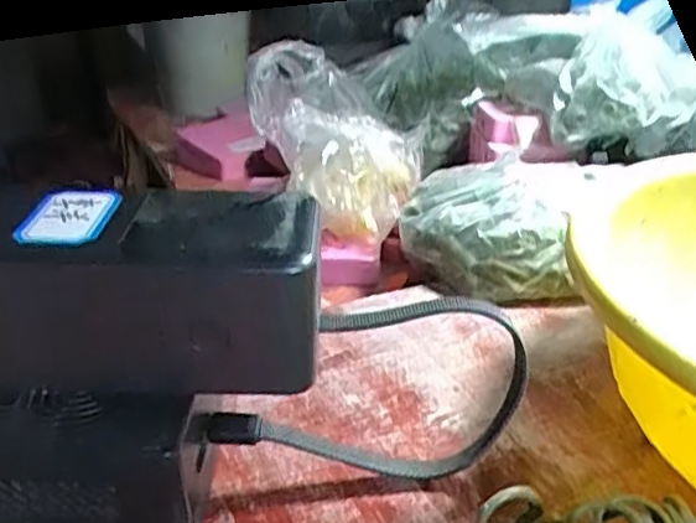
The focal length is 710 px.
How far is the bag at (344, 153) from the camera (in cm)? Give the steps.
Opposite edges: (249, 59), (400, 211)
Actual span ~ 13.0 cm
Span in pixels = sqrt((400 - 249)**2 + (211 - 59)**2) = 214 px
Depth = focal length * actual span / span in pixels = 710 * 13.0 / 214 = 43.1 cm
